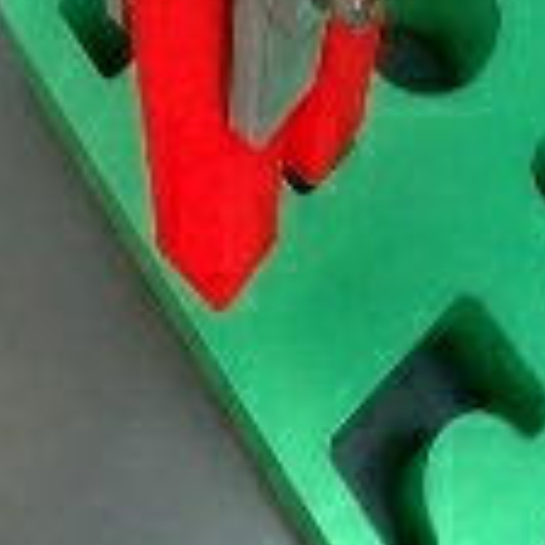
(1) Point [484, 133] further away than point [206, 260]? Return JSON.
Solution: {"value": true}
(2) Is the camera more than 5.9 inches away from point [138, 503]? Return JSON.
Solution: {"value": true}
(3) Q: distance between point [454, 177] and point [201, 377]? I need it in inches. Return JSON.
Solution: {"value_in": 4.2}
